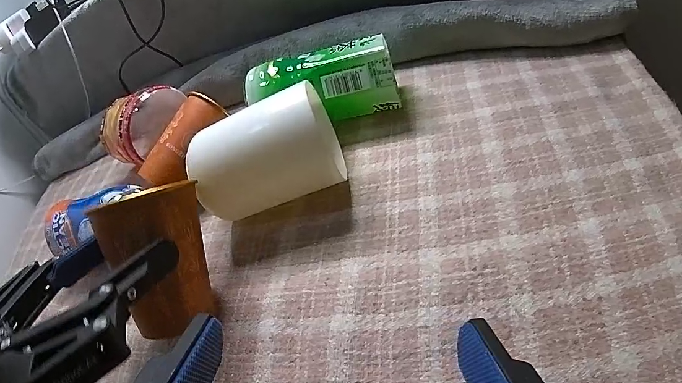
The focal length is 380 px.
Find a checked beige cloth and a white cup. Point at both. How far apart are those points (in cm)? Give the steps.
Checked beige cloth: pixel (538, 193), depth ≈ 20.5 cm
White cup: pixel (277, 151), depth ≈ 22.3 cm
Offset in the image plane ≈ 15.8 cm
Depth offset = 22.3 - 20.5 = 1.8 cm
Straight-line distance = √(offset in the image plane² + depth offset²) = √(15.8² + 1.8²) = 15.9 cm
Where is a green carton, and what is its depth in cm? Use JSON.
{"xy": [353, 78], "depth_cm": 26.4}
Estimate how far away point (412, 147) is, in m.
0.265
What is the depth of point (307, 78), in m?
0.269
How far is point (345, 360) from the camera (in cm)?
18.6
